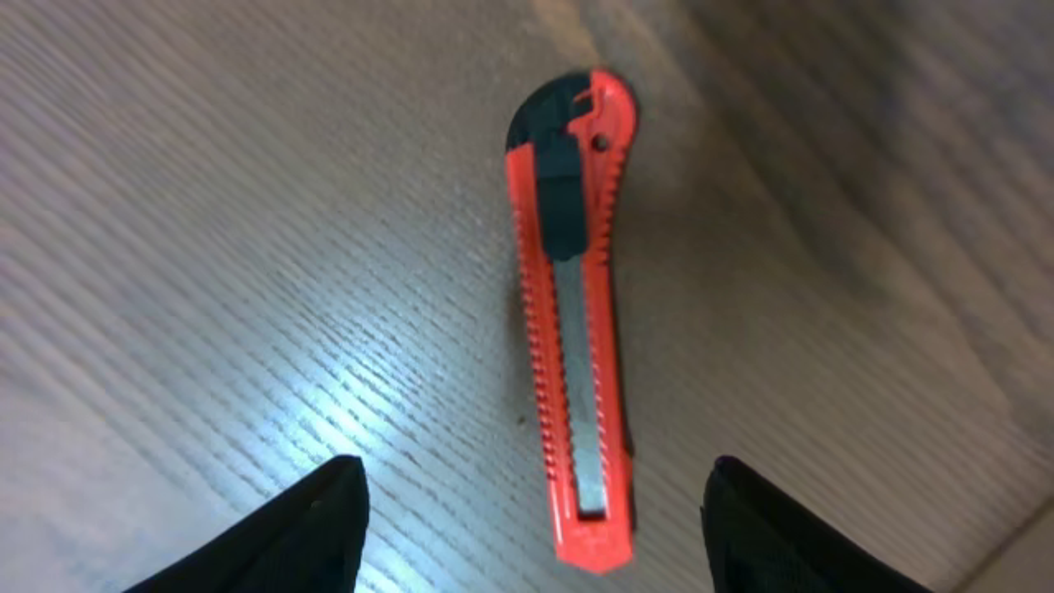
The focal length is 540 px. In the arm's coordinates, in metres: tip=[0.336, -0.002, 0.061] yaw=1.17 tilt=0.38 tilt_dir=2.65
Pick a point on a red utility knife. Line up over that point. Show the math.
Red utility knife: pixel (572, 126)
Going straight down, the gripper lands at: (521, 388)
Gap right in the image ≈ 0.013 m
Gap up in the image ≈ 0.077 m
Image right, in the arm's axes = (cos(yaw), sin(yaw)) = (cos(1.17), sin(1.17)) = (0.390, 0.921)
Image up, in the arm's axes = (-sin(yaw), cos(yaw)) = (-0.921, 0.390)
Move = gap right × image right + gap up × image up = 0.013 × (0.390, 0.921) + 0.077 × (-0.921, 0.390) = (-0.066, 0.042) m
Target = tip + move = (0.336, -0.002) + (-0.066, 0.042) = (0.270, 0.040) m
Distance to move = √((-0.066)² + 0.042²) = 0.078 m
Lined up already (within 0.02 m)? 0.078 ≥ 0.02, so no
